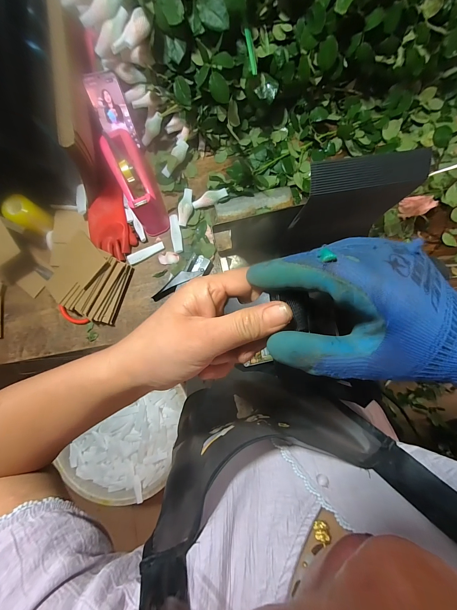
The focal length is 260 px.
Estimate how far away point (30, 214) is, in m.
0.542
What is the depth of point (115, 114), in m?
0.560
